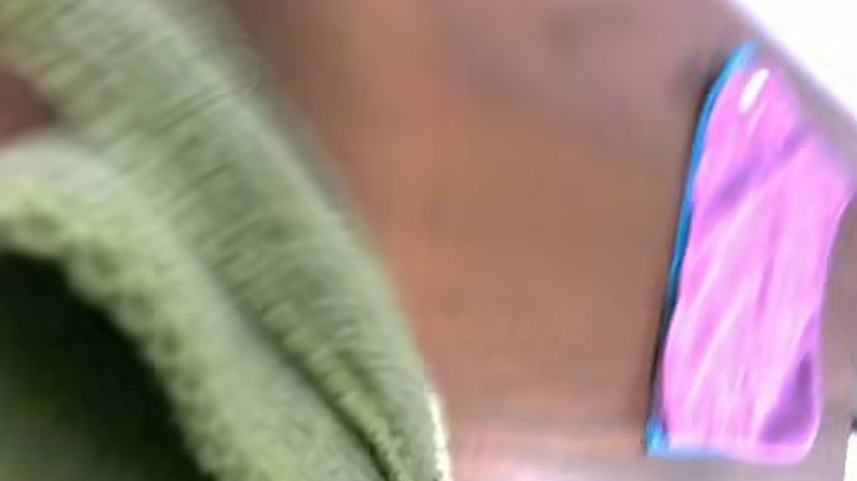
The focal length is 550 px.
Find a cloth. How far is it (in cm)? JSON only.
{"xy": [770, 189], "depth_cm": 44.9}
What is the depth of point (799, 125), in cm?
47.2
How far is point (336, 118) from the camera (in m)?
0.22
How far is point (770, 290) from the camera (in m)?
0.48
